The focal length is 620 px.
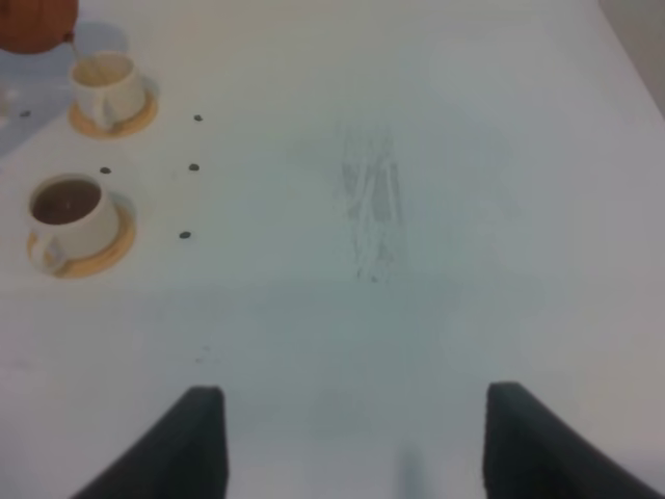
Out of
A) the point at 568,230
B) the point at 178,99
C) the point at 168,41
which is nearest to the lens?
the point at 568,230

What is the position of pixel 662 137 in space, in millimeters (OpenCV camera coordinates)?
(277, -97, 528)

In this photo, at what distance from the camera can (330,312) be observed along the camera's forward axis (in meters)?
0.418

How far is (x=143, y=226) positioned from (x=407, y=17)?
36.0 cm

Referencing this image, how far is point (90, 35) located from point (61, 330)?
34.8cm

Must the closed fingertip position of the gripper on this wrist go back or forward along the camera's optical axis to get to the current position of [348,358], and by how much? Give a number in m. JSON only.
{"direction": "forward", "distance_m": 0.276}

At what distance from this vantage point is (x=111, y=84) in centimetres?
50.1

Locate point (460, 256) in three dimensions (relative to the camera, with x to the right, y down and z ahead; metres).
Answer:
(0.093, 0.002, 0.447)

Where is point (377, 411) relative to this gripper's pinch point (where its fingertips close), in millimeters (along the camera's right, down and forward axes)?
(24, 63, 253)

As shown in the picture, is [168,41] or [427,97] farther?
[168,41]

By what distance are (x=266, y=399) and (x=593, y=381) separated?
0.199 meters

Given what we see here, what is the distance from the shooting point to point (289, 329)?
0.410 metres

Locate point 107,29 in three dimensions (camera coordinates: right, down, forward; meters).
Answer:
(-0.223, -0.224, 0.634)

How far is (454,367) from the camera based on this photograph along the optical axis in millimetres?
391

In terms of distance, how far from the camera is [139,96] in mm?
532

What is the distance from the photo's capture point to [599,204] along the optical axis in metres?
0.479

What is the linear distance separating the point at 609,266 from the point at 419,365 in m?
0.160

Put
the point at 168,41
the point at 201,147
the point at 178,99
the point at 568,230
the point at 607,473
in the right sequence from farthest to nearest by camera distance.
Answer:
the point at 168,41
the point at 178,99
the point at 201,147
the point at 568,230
the point at 607,473

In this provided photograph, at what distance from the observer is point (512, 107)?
55.3cm

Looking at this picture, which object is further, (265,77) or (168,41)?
(168,41)

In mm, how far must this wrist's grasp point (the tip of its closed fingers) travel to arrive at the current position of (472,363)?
288

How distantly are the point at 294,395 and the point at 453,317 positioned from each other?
0.385 feet

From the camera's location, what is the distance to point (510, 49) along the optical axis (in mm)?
610

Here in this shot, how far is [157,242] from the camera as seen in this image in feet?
1.500

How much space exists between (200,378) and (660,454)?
12.78 inches

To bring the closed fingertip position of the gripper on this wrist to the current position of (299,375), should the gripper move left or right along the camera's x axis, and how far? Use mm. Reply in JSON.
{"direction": "left", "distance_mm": 24}
